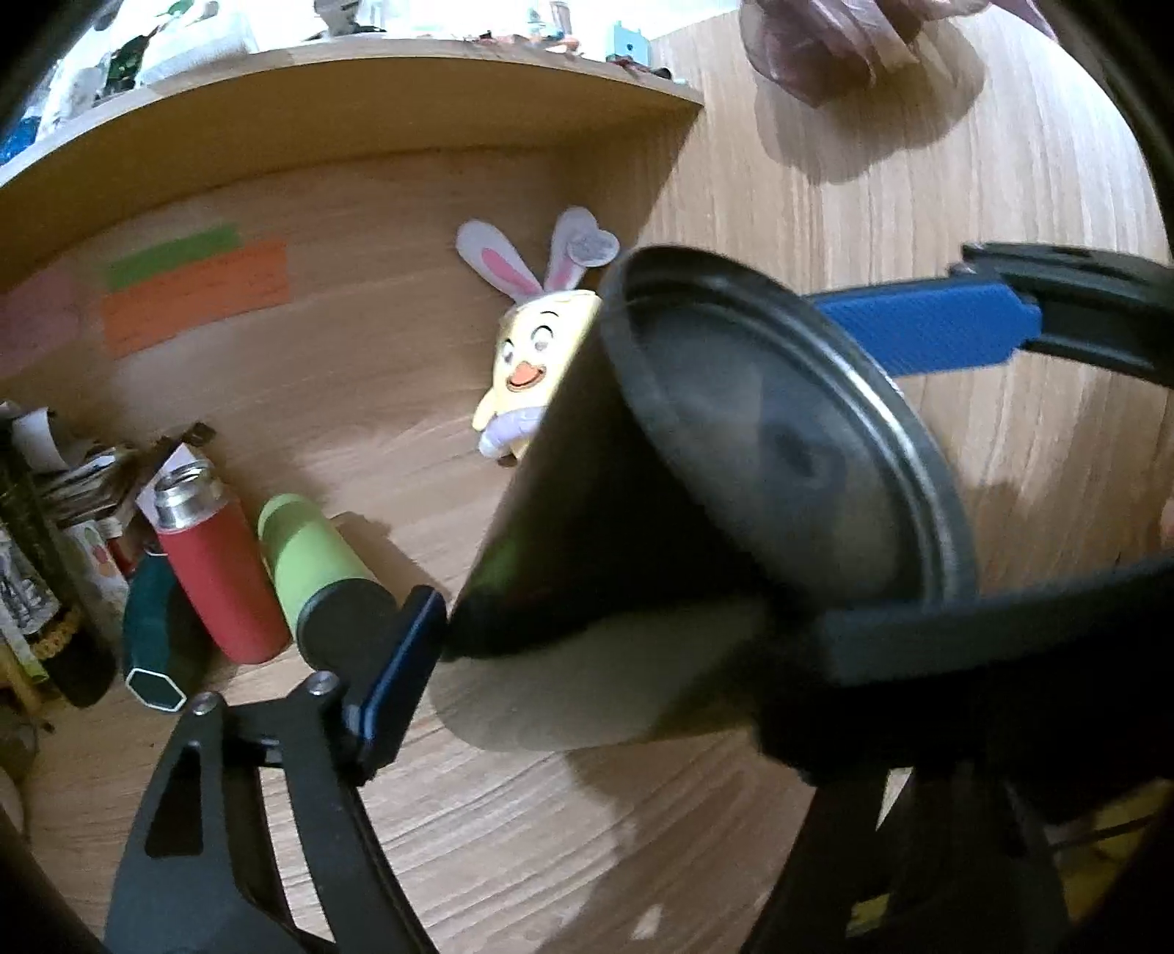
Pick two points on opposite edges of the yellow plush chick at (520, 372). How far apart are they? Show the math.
Actual size ≈ 17.2 cm
Opposite edges: (481, 450), (562, 291)
Size in pixels = √((562 - 481)² + (450 - 291)²) = 178 px
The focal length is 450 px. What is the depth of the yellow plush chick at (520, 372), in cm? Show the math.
Depth = focal length × actual size / size in pixels = 450 × 17.2 / 178 = 43.5 cm
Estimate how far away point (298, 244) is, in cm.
32.4
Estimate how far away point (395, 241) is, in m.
0.384
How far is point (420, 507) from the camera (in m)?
0.409
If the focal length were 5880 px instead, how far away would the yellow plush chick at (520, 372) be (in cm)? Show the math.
Depth = focal length × actual size / size in pixels = 5880 × 17.2 / 178 = 568.2 cm
